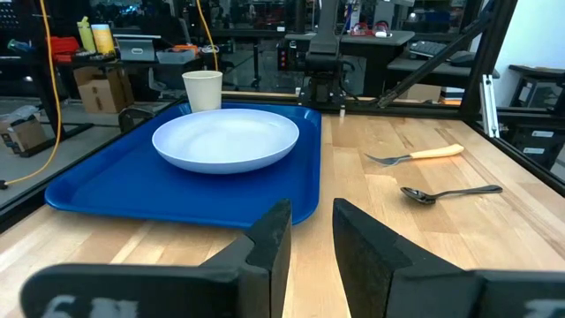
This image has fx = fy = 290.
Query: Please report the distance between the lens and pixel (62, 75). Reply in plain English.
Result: About 3.34 metres.
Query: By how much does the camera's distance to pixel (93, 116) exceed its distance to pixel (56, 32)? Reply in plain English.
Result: Depth difference is 0.92 metres.
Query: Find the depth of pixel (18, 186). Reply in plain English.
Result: It's roughly 2.15 metres from the lens.
